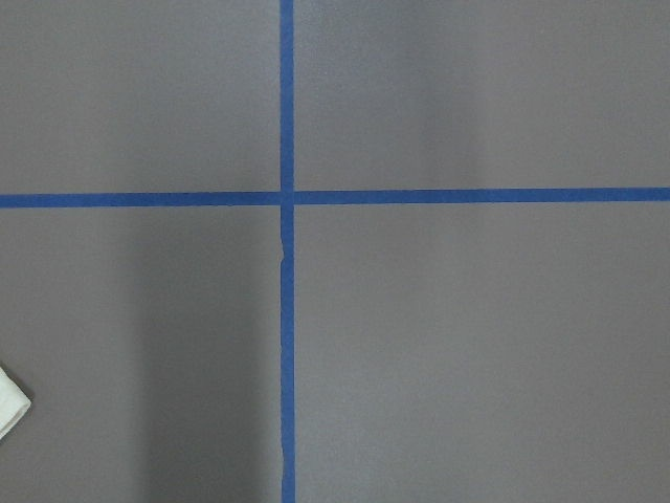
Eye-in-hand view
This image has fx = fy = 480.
<question>What is the depth value of pixel (365,82)? Roughly is fine.</question>
<answer>35 cm</answer>
<question>Tell me how far it is between pixel (366,486) and pixel (585,455). Roughly is fine.</question>
<answer>16 cm</answer>
<question>What's the depth of pixel (230,124) in this frame? Roughly is fine.</question>
<answer>35 cm</answer>
<question>What is the distance between the camera and pixel (366,486)? Roughly is fine.</question>
<answer>35 cm</answer>
<question>What depth would a depth sensor at the camera report for pixel (585,455)? Roughly is fine.</question>
<answer>35 cm</answer>
<question>Checking: how far is pixel (305,238) from my camera right now? Roughly is fine.</question>
<answer>35 cm</answer>
<question>How much distance separates the camera from pixel (397,344)? Roughly is fine.</question>
<answer>35 cm</answer>
